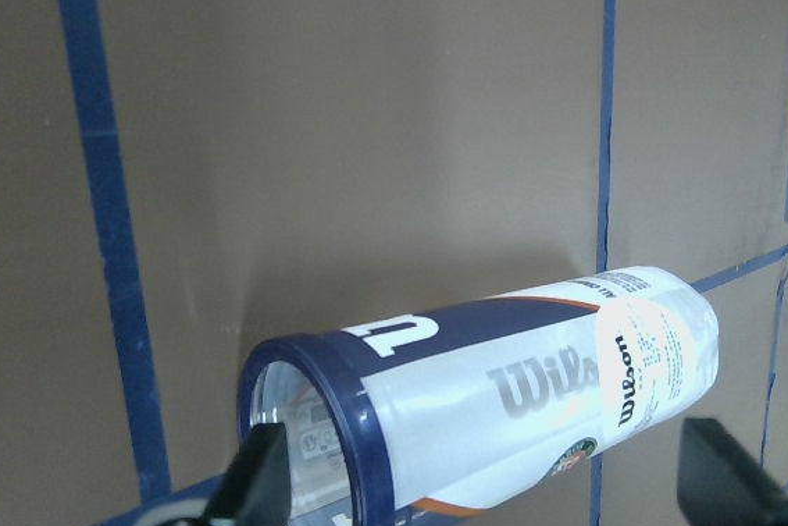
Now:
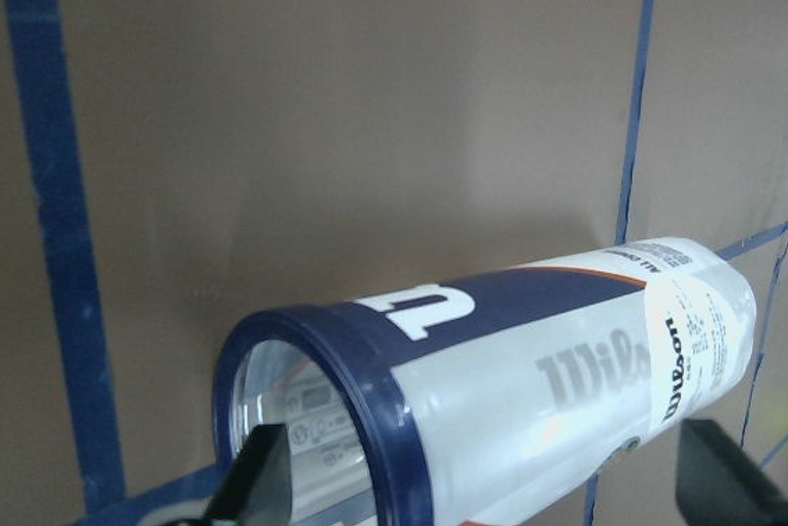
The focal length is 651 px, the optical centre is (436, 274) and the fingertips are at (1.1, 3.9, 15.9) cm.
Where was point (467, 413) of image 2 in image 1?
[424, 415]
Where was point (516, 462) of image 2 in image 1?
[467, 453]
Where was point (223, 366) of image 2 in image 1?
[243, 385]
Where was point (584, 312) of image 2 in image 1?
[536, 332]
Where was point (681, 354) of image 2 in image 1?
[631, 366]
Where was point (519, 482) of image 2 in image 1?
[471, 469]
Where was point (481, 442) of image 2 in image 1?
[436, 437]
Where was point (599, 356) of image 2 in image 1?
[547, 368]
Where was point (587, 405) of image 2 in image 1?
[535, 408]
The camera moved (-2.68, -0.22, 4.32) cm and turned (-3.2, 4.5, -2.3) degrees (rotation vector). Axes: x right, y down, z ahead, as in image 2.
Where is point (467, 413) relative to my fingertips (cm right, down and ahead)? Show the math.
Same point in image 1: (424, 415)
Lens distortion: small
With the camera's turn undone = (424, 415) rotated by (3.2, -4.5, 2.3) degrees = (368, 376)
Shift in x = 368 - 467 = -99 px
Pixels from centre = 368 - 436 = -68 px
Depth = (focal length × move right - pixels from centre × move ahead) / shift = (651 × (-2.68) - (-68) × 4.32) / (-99) = (-1744.68 - (-293.76)) / (-99) = -1450.92 / (-99) = 14.7 cm
Right of the camera = (x - centre x) × depth / focal length = (467 - 436) × 14.7 / 651 = 0.7 cm
Down from the camera = (y - centre y) × depth / focal length = (413 - 274) × 14.7 / 651 = 3.1 cm
From the fingertips = (right, down, depth) - fingertips = (0.7, 3.1, 14.7) - (1.1, 3.9, 15.9) = (-0.4, -0.8, -1.2) cm
Between the fingers? yes
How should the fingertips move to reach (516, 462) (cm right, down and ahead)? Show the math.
Same point in image 1: (467, 453)
Lens distortion: small
With the camera's turn undone = (467, 453) rotated by (3.2, -4.5, 2.3) degrees = (409, 414)
Shift in x = 409 - 516 = -107 px
Pixels from centre = 409 - 436 = -27 px
Depth = (focal length × move right - pixels from centre × move ahead) / shift = (651 × (-2.68) - (-27) × 4.32) / (-107) = (-1744.68 - (-116.64)) / (-107) = -1628.04 / (-107) = 15.2 cm
Right of the camera = (x - centre x) × depth / focal length = (516 - 436) × 15.2 / 651 = 1.9 cm
Down from the camera = (y - centre y) × depth / focal length = (462 - 274) × 15.2 / 651 = 4.4 cm
From the fingertips = (right, down, depth) - fingertips = (1.9, 4.4, 15.2) - (1.1, 3.9, 15.9) = (0.8, 0.5, -0.7) cm
Between the fingers? yes
